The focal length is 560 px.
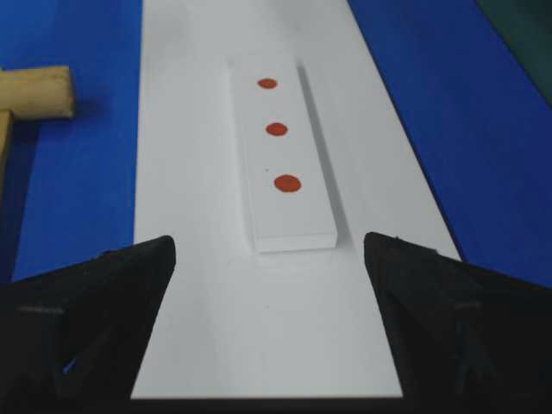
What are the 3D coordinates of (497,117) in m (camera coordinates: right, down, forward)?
(0.192, -0.083, 0.478)

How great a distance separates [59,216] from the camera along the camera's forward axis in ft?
1.312

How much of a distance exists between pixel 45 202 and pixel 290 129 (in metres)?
0.191

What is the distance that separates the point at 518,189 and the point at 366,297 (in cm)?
16.0

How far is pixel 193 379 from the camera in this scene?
12.48 inches

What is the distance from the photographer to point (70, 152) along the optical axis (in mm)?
444

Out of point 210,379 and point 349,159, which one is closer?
point 210,379

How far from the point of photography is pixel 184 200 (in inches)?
16.15

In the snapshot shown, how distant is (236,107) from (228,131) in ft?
0.068

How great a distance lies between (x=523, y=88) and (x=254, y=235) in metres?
0.303

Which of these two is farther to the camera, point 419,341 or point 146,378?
point 146,378

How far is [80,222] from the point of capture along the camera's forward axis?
15.62 inches

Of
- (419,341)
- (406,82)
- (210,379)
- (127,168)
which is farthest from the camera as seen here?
(406,82)

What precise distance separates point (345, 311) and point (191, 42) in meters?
0.331

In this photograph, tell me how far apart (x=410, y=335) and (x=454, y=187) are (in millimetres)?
316

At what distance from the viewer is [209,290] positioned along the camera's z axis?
35.8 cm

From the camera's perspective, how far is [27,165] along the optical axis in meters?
0.434

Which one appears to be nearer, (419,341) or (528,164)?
(419,341)

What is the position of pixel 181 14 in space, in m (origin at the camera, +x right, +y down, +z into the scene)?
(-0.095, -0.210, 0.586)

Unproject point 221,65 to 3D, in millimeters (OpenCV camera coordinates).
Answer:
(-48, -139, 524)

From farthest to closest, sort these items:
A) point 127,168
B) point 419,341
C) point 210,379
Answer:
1. point 127,168
2. point 210,379
3. point 419,341

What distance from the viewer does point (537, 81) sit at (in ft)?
1.684

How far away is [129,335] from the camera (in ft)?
0.423
